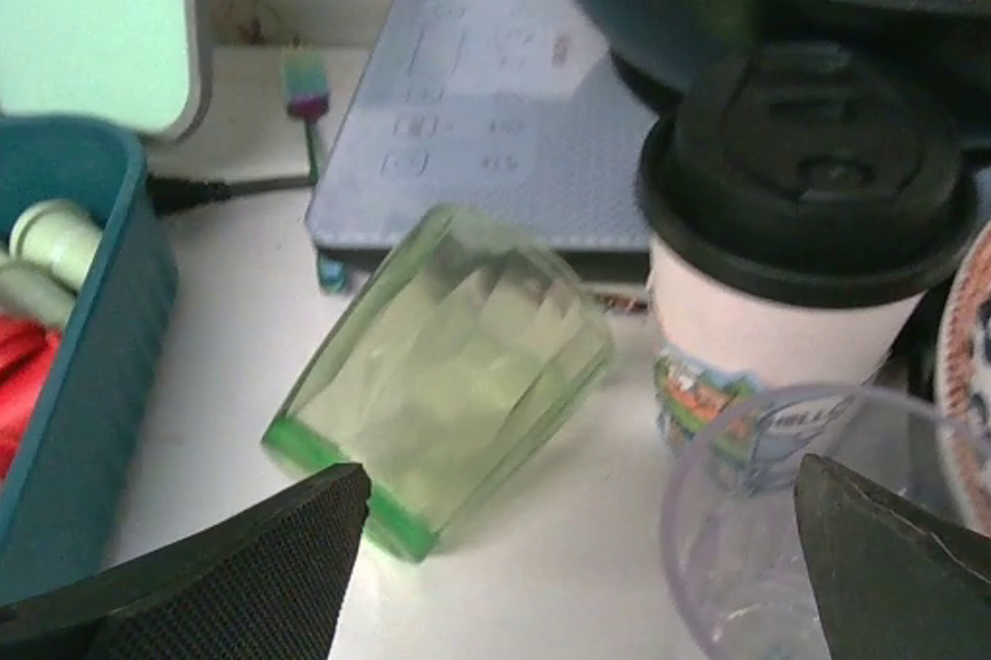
**Question:** Need depth of the teal storage basket at x=54, y=516 from the camera.
**Answer:** 8.4 in.

**Question:** How far does the coffee cup at x=808, y=192 lie from the point of view of this shot?
**Answer:** 6.7 in.

**Question:** Would the coffee cup at x=808, y=192 go between two walls 6.5 in apart?
**Answer:** Yes.

